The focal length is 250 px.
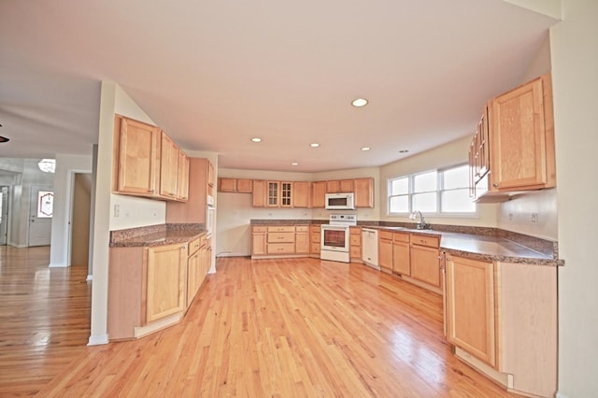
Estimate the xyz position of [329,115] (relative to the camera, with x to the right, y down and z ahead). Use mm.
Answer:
(362, -996, 3023)

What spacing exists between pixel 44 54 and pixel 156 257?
1.81 m

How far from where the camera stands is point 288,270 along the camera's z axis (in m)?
5.07

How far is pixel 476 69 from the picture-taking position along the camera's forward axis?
2.05m

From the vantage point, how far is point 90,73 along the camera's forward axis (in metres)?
2.17

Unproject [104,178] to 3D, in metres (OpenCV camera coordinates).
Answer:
(-1.76, -0.18, 2.29)

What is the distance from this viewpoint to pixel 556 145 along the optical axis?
159 cm

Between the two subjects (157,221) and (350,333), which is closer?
(350,333)

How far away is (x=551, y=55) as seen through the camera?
1.62m

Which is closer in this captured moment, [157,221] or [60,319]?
[60,319]

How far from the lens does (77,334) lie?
2422 millimetres

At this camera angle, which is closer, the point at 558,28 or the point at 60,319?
the point at 558,28

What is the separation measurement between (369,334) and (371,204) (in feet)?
13.2

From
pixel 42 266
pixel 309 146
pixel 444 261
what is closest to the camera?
pixel 444 261

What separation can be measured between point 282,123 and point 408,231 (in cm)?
276

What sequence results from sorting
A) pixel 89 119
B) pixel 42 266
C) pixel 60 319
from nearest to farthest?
pixel 60 319, pixel 89 119, pixel 42 266

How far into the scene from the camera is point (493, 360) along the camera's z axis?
67.4 inches

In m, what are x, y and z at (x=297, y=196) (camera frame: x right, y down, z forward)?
(-0.04, -0.06, 6.87)

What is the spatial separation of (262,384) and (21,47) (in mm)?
2920

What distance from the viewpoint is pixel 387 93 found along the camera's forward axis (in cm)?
246

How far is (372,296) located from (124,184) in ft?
10.6

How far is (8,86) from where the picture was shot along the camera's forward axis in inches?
95.7

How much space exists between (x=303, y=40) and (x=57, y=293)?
457 cm
